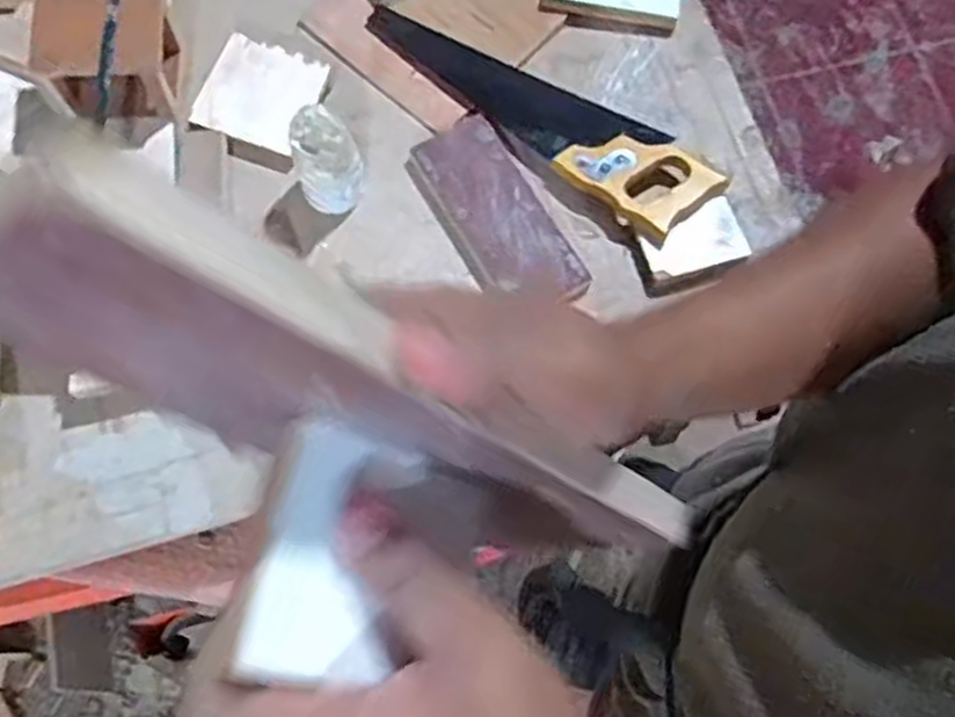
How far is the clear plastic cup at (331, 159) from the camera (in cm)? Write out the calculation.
Endpoints: (303, 106), (350, 211)
Real size: about 11.2 cm
Size in the image = sqrt((350 - 303)^2 + (211 - 106)^2) = 115 px
Focal length: about 870 px
Depth = focal length * real size / size in the image = 870 * 11.2 / 115 = 84.7 cm
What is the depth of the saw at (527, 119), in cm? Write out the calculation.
Endpoints: (378, 4), (676, 225)
Real size: about 38.1 cm
Size in the image = sqrt((676 - 378)^2 + (225 - 4)^2) = 371 px
Depth = focal length * real size / size in the image = 870 * 38.1 / 371 = 89.3 cm
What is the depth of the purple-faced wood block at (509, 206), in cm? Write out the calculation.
Endpoints: (456, 121), (576, 299)
Real size: about 21.4 cm
Size in the image = sqrt((576 - 456)^2 + (299 - 121)^2) = 215 px
Depth = focal length * real size / size in the image = 870 * 21.4 / 215 = 86.6 cm
